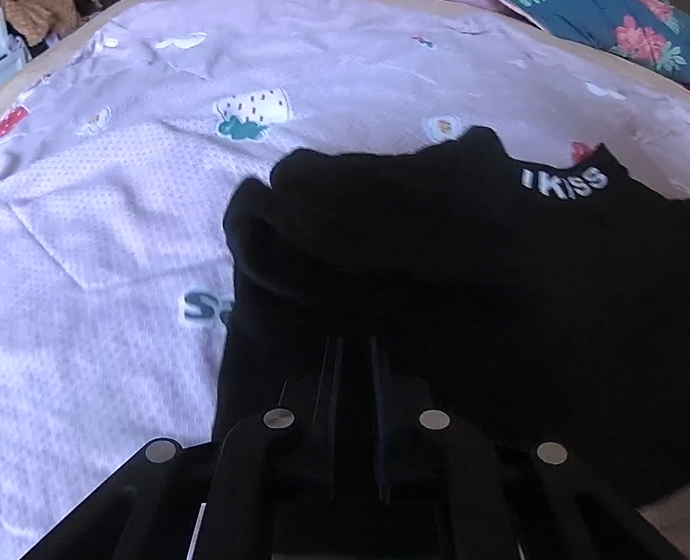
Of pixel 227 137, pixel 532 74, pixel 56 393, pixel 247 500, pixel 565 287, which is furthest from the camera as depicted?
pixel 532 74

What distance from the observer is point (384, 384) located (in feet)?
0.289

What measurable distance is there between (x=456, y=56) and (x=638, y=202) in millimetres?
281

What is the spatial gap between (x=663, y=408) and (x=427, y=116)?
273 mm

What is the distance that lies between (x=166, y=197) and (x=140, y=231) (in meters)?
0.027

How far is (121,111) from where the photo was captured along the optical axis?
0.852 ft

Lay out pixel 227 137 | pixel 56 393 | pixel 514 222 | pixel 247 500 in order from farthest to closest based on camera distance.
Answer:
pixel 227 137
pixel 514 222
pixel 56 393
pixel 247 500

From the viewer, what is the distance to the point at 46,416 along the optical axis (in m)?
0.123

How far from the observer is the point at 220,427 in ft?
0.430

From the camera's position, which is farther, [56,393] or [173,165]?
[173,165]

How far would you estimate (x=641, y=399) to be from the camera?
0.440ft

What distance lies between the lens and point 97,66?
1.114 feet

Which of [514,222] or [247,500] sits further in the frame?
[514,222]

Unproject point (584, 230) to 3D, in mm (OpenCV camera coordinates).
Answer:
(156, -30, 211)

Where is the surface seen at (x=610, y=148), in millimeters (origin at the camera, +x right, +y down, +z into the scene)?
(284, -137, 315)

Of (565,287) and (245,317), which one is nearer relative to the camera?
(245,317)

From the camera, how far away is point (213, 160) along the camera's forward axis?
0.713 feet

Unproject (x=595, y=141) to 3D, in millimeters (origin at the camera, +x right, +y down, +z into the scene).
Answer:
(263, -142, 315)

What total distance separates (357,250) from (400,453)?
0.114 metres

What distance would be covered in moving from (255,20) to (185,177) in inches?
13.02

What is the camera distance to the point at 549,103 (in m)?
0.351

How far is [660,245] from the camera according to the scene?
8.05 inches

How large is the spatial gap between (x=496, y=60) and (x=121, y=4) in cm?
91.0
